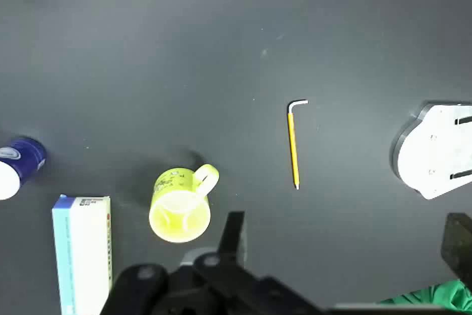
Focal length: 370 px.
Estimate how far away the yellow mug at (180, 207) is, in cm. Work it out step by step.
Real size ≈ 11.8 cm
Edge pixels: (173, 242), (189, 169)
Apparent size = √((189 − 173)² + (242 − 169)²) = 75 px
Depth = focal length × real size / apparent size = 370 × 11.8 / 75 = 58.2 cm
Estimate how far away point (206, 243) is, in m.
0.677
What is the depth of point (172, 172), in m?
0.587
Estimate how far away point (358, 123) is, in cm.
65.5
